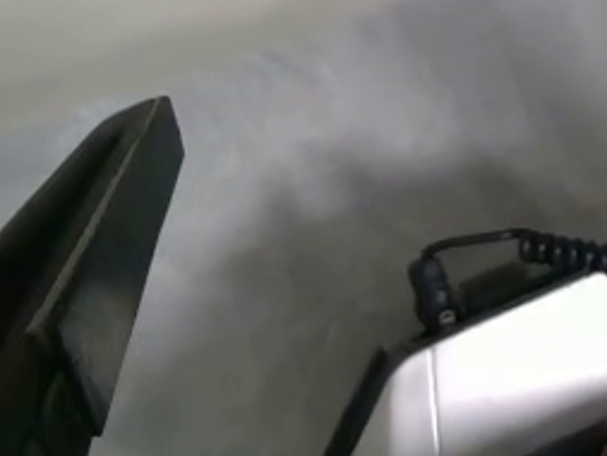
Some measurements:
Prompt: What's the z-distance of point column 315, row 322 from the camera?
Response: 27.6 in, roughly.

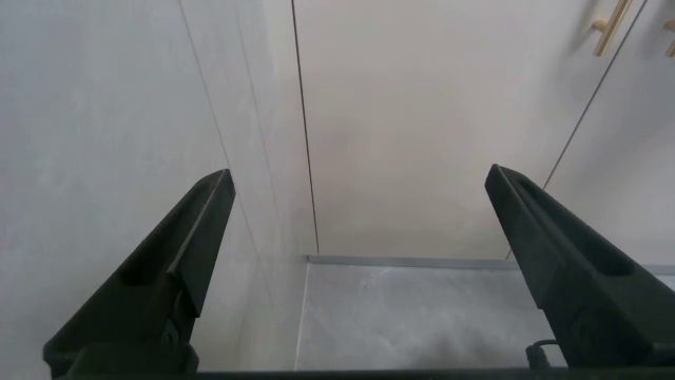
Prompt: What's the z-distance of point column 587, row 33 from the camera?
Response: 14.3 in, roughly.

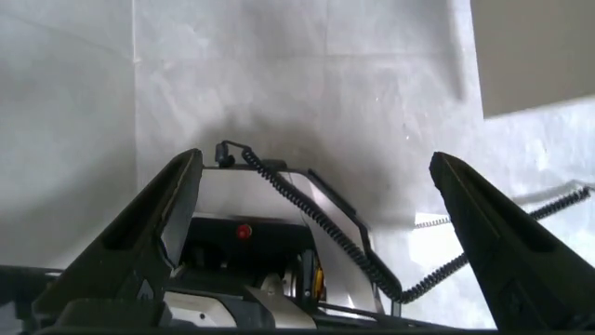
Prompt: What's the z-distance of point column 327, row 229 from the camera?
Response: 21.2 in, roughly.

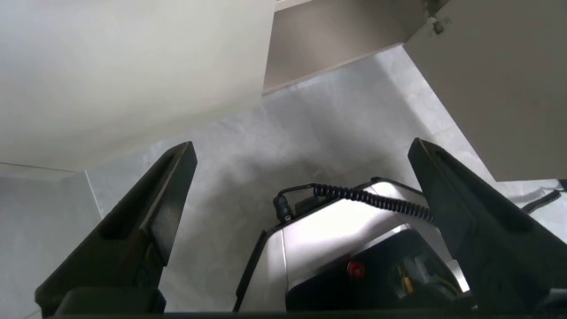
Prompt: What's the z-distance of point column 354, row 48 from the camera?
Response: 24.4 in, roughly.

